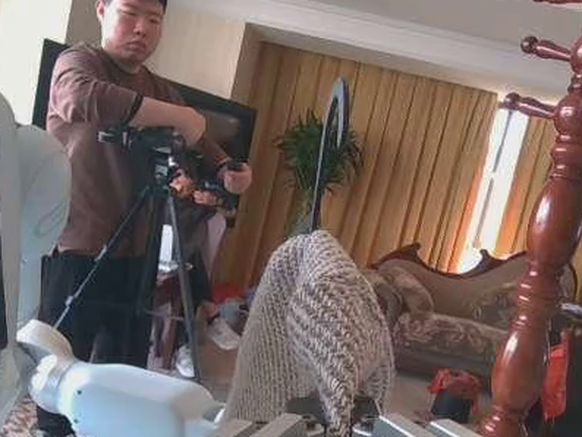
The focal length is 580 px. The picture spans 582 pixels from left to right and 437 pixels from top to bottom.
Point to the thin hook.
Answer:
[330,140]

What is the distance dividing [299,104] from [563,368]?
310.0 centimetres

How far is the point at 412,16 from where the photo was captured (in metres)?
4.244

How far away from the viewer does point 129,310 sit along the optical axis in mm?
1883

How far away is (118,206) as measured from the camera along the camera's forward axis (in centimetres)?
184.3

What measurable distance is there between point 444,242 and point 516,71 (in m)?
1.587

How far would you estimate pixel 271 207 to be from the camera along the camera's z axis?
5122 mm

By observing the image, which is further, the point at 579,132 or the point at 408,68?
the point at 408,68

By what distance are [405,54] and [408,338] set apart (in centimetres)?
212.6

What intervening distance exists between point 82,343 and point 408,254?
11.277 ft

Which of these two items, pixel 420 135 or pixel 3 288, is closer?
pixel 3 288

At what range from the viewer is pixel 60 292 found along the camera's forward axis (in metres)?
1.776

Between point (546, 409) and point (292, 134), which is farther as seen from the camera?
point (292, 134)

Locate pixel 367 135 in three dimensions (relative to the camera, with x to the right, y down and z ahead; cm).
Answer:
(66.8, -71.4, 509.9)

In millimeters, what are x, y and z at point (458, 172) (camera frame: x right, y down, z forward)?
(1500, -408, 5183)

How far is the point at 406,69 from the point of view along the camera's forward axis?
4.936m

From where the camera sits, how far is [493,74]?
4429mm

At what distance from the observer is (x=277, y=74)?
5118 mm
